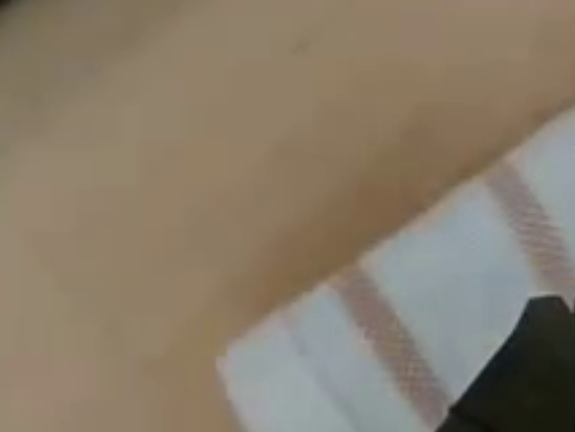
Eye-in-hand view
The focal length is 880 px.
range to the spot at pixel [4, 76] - 172mm
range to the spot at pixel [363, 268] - 165mm
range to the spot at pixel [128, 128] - 172mm
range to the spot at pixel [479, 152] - 167mm
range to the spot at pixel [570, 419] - 71mm
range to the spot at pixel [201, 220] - 172mm
